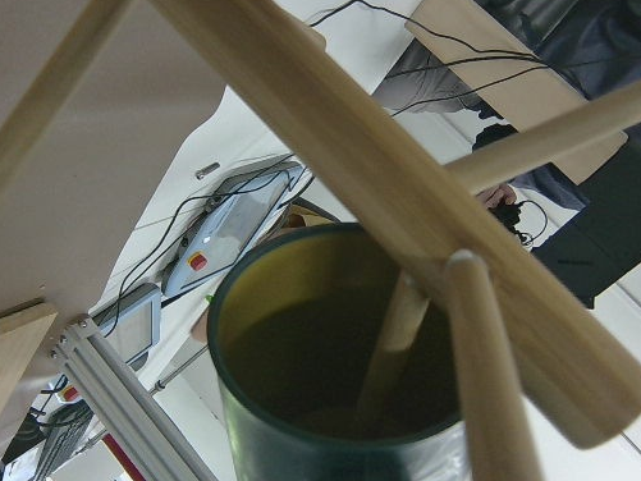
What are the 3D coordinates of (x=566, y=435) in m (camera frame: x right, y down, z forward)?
(0.055, 0.043, 0.134)

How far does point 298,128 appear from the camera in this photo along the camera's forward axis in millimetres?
142

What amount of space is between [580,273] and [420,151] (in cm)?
93.2

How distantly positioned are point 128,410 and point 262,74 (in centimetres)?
58.6

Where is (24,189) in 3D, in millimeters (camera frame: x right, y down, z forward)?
(-209, -36, 421)

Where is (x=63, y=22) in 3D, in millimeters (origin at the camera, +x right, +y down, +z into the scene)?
(-143, -121, 327)

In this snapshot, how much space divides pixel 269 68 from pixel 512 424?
0.095 metres

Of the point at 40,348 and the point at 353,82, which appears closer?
the point at 353,82

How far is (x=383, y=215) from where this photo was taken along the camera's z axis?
137mm

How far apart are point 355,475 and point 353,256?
2.68 inches

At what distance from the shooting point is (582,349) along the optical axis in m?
0.128

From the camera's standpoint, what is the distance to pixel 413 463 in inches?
5.28

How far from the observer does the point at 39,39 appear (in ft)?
1.062

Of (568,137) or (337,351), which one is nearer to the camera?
(568,137)

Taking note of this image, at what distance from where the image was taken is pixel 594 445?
0.422ft

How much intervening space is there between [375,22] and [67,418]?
38.69 inches

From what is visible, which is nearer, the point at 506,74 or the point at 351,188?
the point at 351,188

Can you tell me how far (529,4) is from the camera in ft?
4.384

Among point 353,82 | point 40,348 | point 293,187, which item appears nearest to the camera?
point 353,82

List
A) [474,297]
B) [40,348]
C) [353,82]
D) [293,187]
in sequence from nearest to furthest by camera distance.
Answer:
[474,297] < [353,82] < [40,348] < [293,187]

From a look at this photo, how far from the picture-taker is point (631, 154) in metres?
0.910

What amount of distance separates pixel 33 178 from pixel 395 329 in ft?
1.148

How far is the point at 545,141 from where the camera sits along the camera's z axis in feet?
0.480
